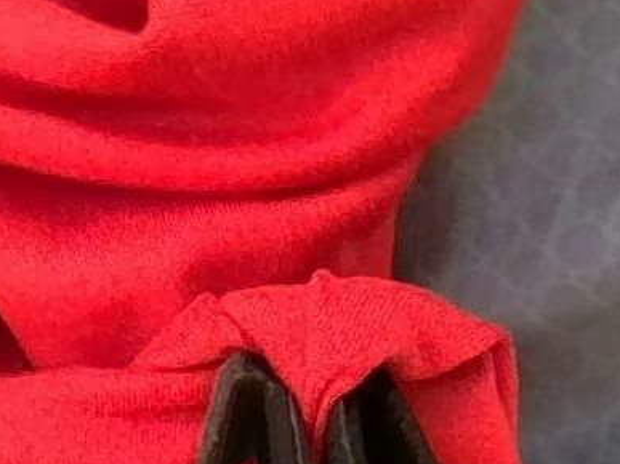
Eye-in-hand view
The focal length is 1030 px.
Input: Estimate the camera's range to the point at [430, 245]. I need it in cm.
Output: About 16.4 cm from the camera.
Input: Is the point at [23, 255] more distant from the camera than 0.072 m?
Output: yep
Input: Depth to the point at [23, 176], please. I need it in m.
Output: About 0.139 m from the camera.
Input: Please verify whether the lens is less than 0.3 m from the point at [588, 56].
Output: yep
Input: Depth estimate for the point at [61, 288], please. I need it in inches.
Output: The depth is 5.3 in.
